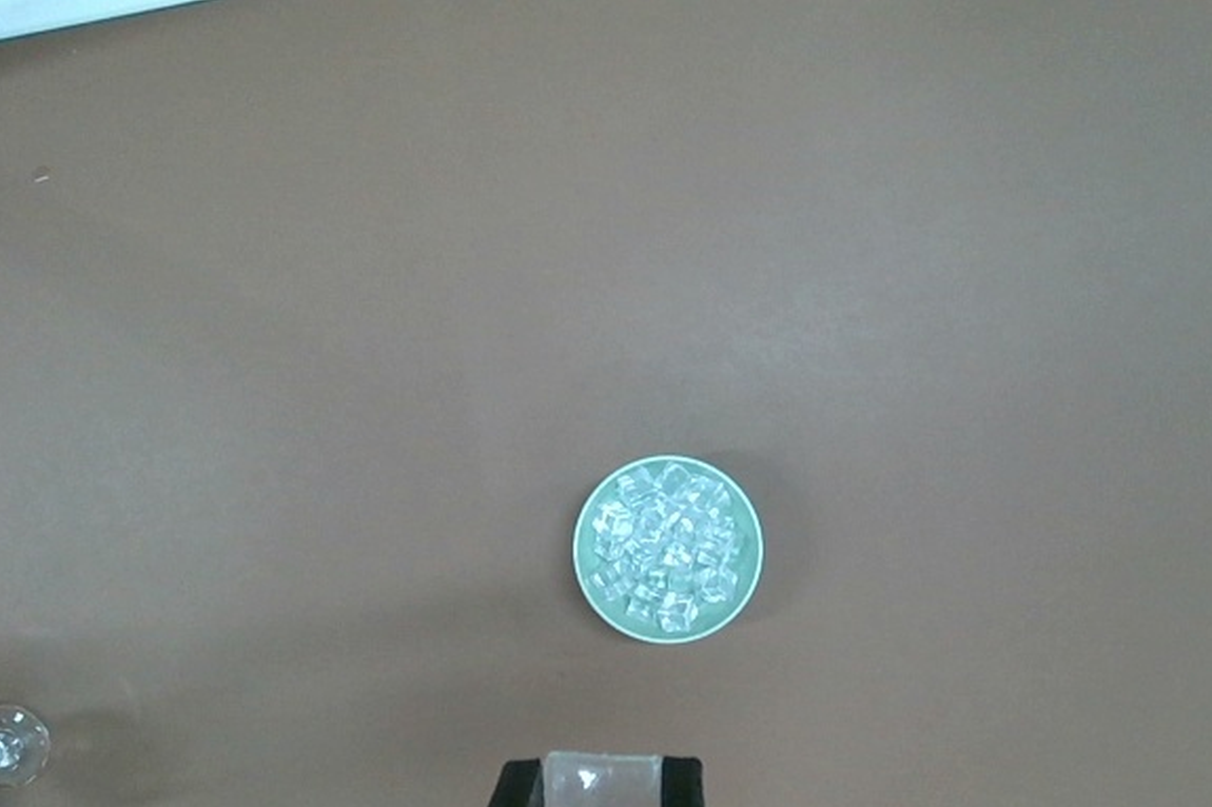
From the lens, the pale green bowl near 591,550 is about 60 centimetres away.
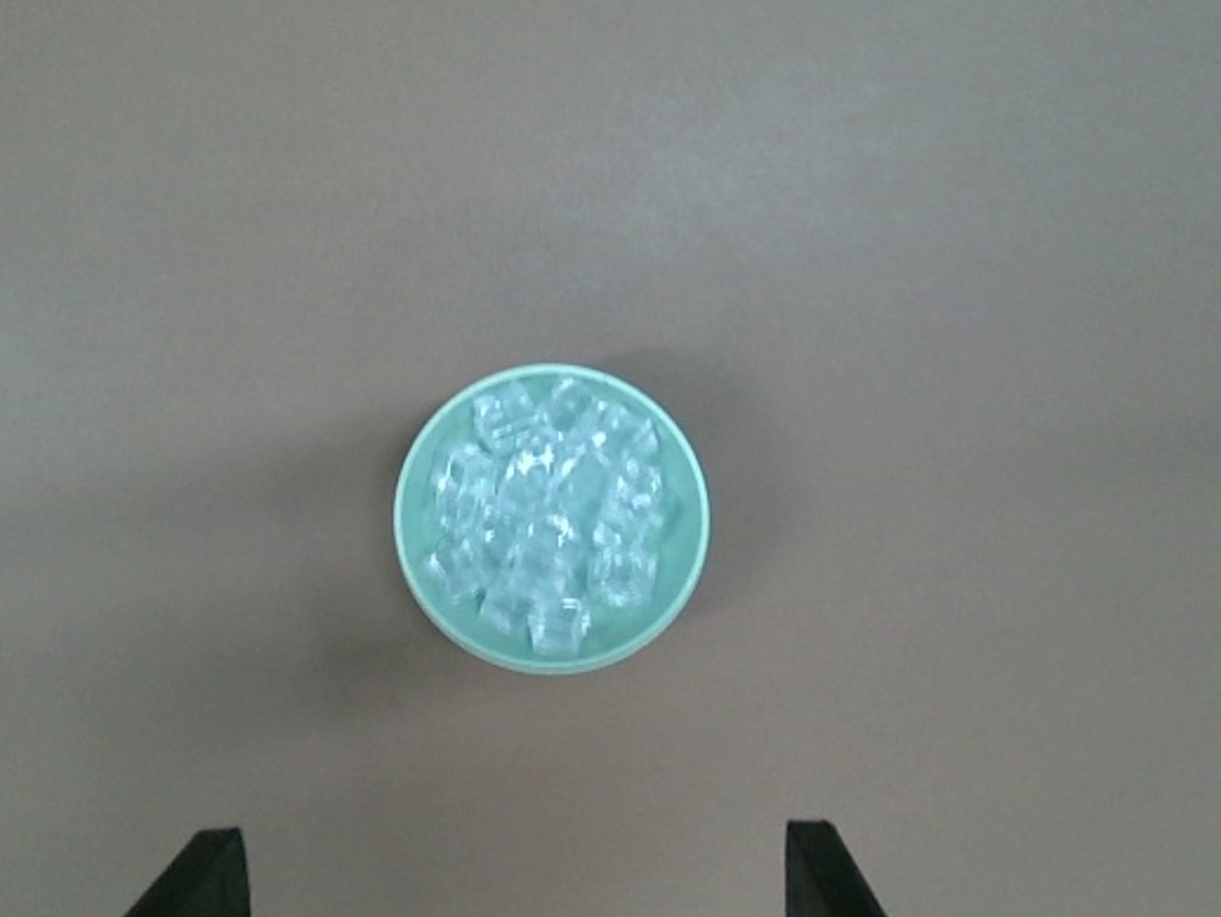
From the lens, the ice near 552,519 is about 41 centimetres away.
